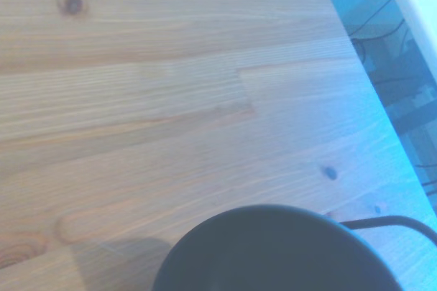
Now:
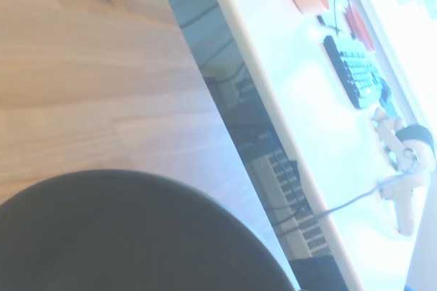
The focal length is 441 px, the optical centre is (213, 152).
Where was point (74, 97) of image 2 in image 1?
[199, 48]
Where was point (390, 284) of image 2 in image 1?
out of view
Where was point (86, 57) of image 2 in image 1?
[212, 10]
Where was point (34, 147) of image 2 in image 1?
[163, 93]
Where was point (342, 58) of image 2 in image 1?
out of view
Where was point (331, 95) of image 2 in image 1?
out of view
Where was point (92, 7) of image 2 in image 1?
out of view
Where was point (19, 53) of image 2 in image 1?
[149, 11]
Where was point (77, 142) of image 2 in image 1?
[201, 89]
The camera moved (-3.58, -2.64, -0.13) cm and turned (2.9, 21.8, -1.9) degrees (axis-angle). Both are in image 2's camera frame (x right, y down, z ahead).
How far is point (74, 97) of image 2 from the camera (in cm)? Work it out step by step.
In image 1: (199, 48)
Lens distortion: small
Without the rotation = (199, 48) rotated by (-2.9, -21.8, 1.9) degrees = (25, 60)
Shift in x = 25 - 74 = -49 px
Pixels from centre = 25 - 213 = -188 px
Depth = (focal length · move right - pixels from centre · move ahead) / shift = (441 · (-3.58) - (-188) · (-0.13)) / (-49) = (-1578.78 - 24.44) / (-49) = -1603.22 / (-49) = 32.7 cm
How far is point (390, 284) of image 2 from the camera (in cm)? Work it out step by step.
In image 1: out of view, so can't triangulate
Estimated depth ≈ 70.9 cm
